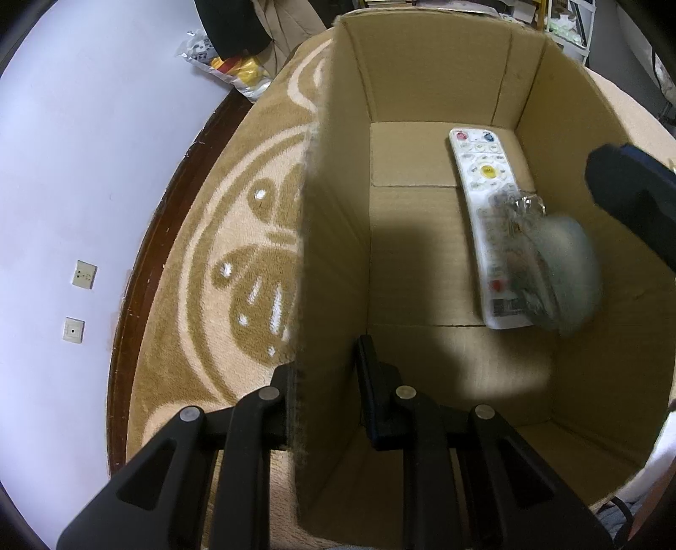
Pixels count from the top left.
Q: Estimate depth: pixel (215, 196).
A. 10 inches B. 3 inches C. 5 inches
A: A
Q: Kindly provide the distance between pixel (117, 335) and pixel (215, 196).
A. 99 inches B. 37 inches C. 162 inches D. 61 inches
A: B
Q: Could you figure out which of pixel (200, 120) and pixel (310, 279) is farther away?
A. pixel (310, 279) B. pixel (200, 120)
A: B
